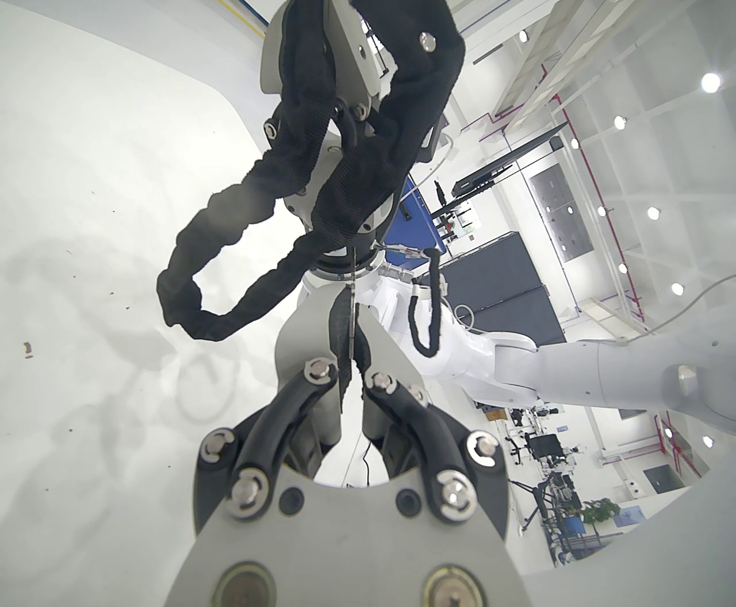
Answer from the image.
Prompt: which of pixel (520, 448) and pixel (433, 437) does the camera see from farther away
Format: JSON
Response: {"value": "pixel (520, 448)"}

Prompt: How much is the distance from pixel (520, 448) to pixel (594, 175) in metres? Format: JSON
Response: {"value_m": 5.42}

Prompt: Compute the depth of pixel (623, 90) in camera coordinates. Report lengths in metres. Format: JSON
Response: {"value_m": 3.45}

